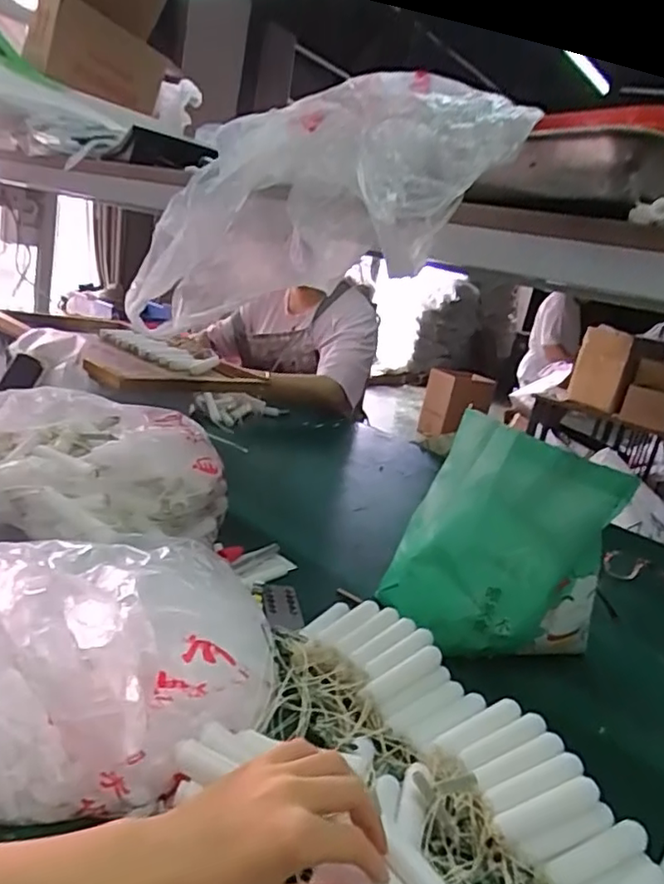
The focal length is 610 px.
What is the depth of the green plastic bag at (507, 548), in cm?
63.3
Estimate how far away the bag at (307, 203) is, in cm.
50.0
